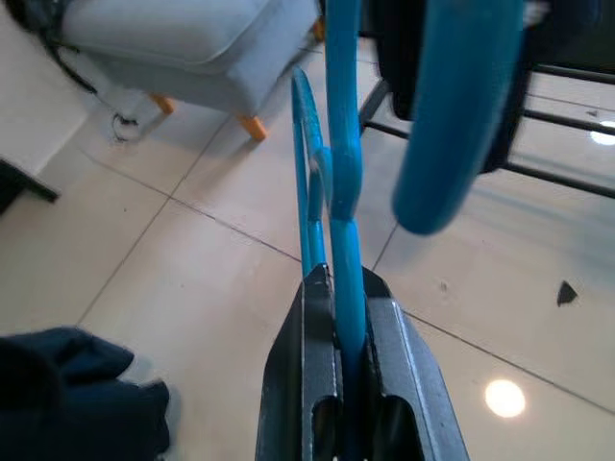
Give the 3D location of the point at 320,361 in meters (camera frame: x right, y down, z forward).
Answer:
(0.002, 0.023, 0.066)

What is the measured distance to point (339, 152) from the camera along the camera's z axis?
7.2cm

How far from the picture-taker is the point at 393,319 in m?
0.07

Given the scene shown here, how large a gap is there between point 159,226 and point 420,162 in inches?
37.65

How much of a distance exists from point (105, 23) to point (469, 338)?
0.93 m

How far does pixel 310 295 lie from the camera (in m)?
0.08

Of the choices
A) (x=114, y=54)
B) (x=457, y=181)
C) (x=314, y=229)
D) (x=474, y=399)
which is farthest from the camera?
(x=114, y=54)

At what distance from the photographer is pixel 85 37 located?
0.84 meters

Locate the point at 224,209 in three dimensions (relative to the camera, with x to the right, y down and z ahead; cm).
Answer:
(-19.7, -3.5, 92.7)

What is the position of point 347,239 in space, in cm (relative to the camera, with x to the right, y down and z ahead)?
(0.8, 0.3, 7.7)

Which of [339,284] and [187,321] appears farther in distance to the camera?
[187,321]

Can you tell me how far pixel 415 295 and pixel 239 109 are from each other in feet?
1.76

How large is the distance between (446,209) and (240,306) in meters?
0.79

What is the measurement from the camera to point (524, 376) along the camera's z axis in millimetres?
628

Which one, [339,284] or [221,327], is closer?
[339,284]

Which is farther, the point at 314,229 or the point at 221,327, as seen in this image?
the point at 221,327

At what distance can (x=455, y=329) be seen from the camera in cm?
68.8

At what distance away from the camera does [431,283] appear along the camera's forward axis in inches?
29.17

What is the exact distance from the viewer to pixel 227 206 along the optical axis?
929mm

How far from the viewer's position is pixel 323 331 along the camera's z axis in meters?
0.07

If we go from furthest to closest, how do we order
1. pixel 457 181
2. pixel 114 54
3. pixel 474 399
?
pixel 114 54 > pixel 474 399 > pixel 457 181

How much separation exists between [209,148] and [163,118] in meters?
0.21

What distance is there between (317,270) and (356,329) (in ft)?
0.07
